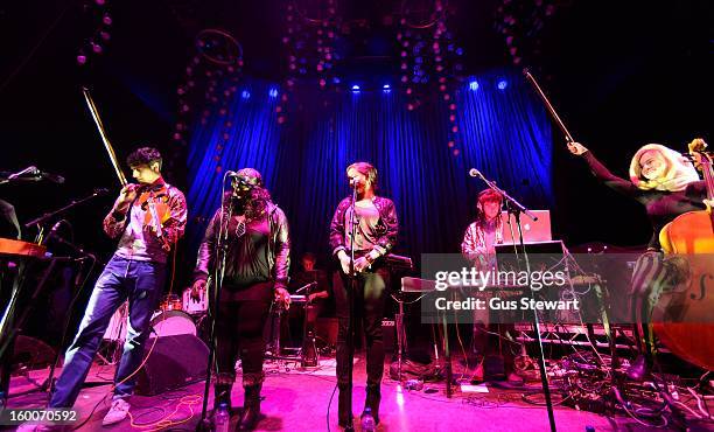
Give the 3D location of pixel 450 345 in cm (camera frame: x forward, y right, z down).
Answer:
(692, 200, 274)

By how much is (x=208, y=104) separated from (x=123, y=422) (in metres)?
6.31

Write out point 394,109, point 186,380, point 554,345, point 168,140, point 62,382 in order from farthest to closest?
point 394,109 → point 168,140 → point 554,345 → point 186,380 → point 62,382

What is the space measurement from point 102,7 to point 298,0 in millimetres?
2962

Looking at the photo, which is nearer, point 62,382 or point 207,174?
point 62,382

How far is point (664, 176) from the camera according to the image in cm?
315

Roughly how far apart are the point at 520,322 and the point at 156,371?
4451mm

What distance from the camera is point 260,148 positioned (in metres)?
7.79

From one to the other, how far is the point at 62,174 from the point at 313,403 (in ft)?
17.6

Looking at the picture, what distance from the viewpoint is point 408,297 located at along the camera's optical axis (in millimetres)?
6027

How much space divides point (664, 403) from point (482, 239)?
2425 mm

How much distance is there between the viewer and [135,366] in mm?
2854

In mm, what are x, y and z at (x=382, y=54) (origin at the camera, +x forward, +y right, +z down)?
(7590, 585, -3768)

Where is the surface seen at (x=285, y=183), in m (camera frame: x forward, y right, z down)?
(7.86, -1.73, -0.78)

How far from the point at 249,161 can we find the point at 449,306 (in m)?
5.52

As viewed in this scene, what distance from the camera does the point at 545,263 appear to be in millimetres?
3672

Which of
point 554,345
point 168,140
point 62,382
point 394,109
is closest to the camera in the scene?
point 62,382

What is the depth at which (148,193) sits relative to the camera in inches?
123

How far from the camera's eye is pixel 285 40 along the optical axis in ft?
18.3

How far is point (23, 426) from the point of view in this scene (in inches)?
91.4

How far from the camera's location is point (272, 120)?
8.05 m

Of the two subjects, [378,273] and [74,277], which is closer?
[378,273]

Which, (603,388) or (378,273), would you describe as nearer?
(378,273)
